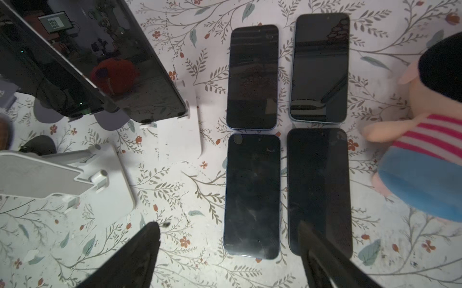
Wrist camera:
Question: Suppose a leash fixed at the camera lets a toy go as far as the plush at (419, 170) at most. Could the toy get to the phone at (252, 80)?
Answer: no

Question: Passing an item from the spot of the phone to the spot of the plush, which image direction does it move: right or left?
Answer: right

Question: In a mirrored, selfie-style preview of this shot, which way from the phone is the plush: right or left?
Answer: left

Question: If a radar at the camera scanned the scene, which of the plush or the phone would give the shorter echo delay?
Answer: the plush

Question: Once the picture is rotated 180 degrees, which would have the larger top-origin y pixel value, the plush or the phone?
Answer: the phone

